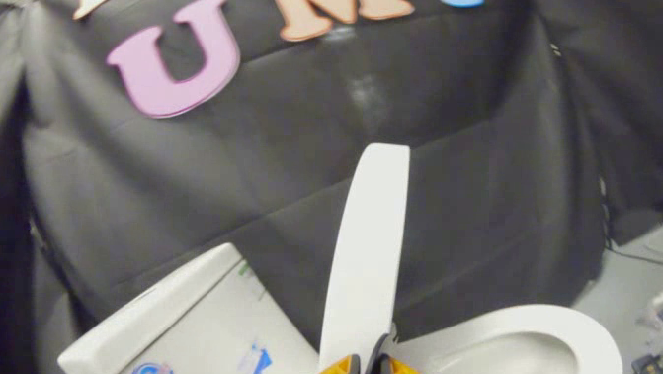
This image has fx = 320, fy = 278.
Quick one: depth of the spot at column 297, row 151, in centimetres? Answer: 69.3cm
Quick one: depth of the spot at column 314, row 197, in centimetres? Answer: 70.1cm
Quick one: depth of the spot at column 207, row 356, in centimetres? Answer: 33.6cm
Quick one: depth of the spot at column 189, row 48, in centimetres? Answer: 64.2cm
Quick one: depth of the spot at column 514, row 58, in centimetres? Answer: 76.7cm
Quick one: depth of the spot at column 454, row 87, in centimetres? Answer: 73.4cm
